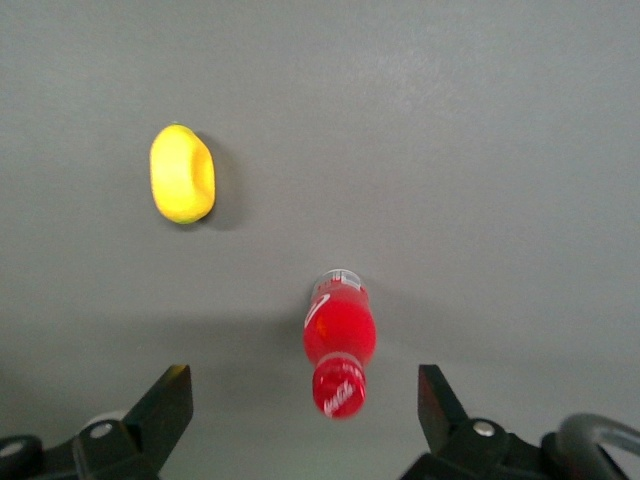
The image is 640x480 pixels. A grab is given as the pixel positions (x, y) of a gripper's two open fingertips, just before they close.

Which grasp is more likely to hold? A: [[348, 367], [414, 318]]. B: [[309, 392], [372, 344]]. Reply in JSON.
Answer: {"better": "B", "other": "finger_hits_object"}

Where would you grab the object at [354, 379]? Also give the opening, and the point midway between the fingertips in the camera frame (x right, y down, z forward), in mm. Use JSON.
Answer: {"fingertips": [[294, 370], [381, 366]], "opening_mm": 49, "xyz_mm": [8, 72, 217]}

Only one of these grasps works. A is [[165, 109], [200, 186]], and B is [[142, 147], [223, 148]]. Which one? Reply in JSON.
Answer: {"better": "B", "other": "finger_hits_object"}

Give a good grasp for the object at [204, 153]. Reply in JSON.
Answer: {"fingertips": [[139, 179], [233, 171]]}

